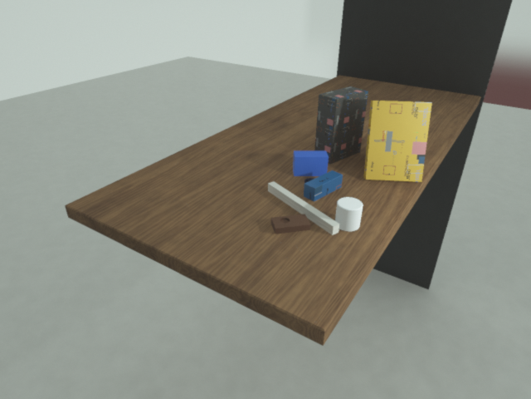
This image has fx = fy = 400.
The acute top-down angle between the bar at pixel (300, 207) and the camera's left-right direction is 54°.
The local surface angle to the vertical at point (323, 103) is 0°.
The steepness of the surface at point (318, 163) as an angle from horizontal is 90°.
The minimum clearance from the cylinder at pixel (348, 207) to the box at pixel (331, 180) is 7 centimeters.
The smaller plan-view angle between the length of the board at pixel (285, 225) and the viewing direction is 78°.
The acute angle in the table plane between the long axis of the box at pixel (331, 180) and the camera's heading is 46°.
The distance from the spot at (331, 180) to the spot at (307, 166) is 9 centimeters.
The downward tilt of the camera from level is 30°.
